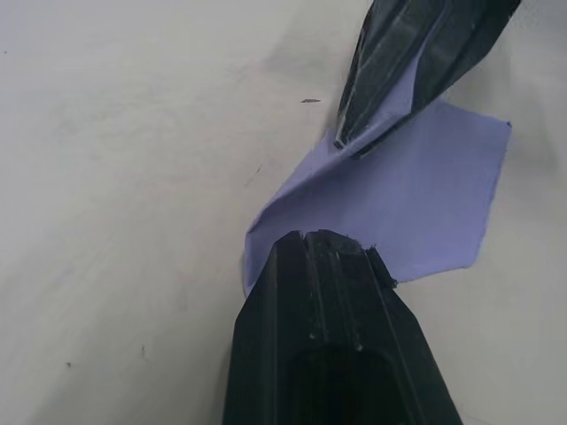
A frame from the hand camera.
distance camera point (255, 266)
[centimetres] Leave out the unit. 9.4
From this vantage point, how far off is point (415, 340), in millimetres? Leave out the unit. 61
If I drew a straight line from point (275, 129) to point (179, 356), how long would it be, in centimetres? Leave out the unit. 7.6
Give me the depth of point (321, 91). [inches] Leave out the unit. 5.2
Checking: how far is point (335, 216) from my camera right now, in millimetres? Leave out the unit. 102
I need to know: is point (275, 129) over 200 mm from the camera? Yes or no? no
